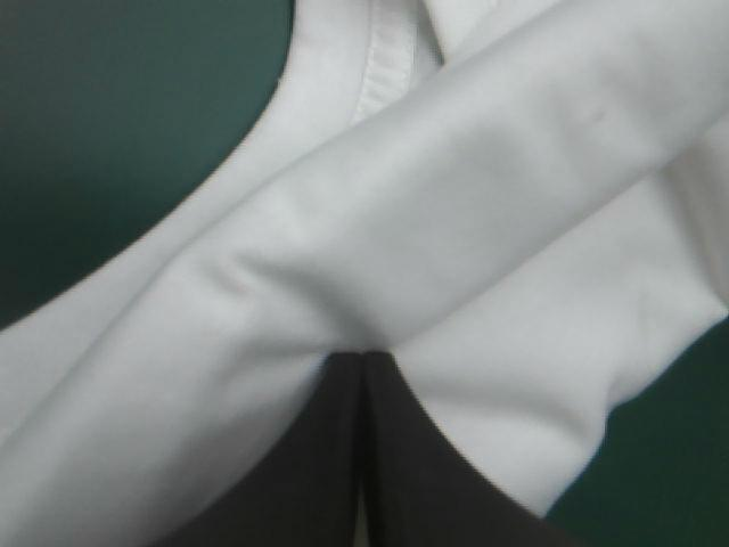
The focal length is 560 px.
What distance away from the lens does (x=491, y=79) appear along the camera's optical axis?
0.376 feet

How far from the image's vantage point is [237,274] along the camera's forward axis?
0.332ft

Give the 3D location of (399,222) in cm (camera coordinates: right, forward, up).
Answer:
(0.8, 11.1, 0.4)

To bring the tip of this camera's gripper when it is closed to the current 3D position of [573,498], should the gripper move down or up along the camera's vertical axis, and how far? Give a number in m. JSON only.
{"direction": "down", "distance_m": 0.033}

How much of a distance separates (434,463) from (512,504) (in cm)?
1.2

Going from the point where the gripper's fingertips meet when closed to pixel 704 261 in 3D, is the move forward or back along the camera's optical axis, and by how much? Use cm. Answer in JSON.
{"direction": "forward", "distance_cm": 2.6}

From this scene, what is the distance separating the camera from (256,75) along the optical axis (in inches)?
4.50

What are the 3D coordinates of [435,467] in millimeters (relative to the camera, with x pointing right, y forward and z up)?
(10, 75, -30)

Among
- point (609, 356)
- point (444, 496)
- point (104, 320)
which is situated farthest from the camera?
point (609, 356)

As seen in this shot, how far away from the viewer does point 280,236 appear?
103mm

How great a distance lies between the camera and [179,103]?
11.0cm

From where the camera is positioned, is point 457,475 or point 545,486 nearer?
point 457,475

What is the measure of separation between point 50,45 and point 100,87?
0.42 inches

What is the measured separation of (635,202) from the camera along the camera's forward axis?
0.467 ft

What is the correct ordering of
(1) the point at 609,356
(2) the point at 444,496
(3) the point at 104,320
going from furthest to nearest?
(1) the point at 609,356
(3) the point at 104,320
(2) the point at 444,496

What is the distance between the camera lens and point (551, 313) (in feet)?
0.434

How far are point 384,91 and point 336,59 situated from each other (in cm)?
1.2

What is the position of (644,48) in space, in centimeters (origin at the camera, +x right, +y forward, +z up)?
(6.1, 12.2, 4.2)

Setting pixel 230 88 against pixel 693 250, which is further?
pixel 693 250

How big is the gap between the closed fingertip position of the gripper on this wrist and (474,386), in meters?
0.024

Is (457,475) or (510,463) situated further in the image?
(510,463)

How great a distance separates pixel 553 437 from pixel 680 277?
0.176ft

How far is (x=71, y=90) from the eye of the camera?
104mm

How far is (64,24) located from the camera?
103 mm

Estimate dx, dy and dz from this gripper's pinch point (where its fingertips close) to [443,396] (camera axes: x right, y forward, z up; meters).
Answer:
(0.017, 0.004, -0.001)

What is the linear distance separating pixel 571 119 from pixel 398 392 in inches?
2.70

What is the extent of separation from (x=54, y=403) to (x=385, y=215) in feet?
0.219
